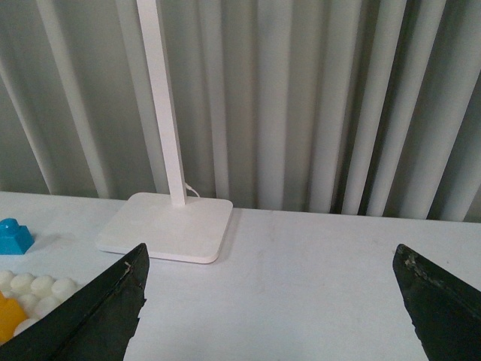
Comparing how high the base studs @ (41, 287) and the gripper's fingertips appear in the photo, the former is lower.
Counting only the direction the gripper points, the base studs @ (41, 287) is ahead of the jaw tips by 18.2 cm.
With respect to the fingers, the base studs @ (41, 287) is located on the left.
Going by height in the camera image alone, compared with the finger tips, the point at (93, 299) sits lower.
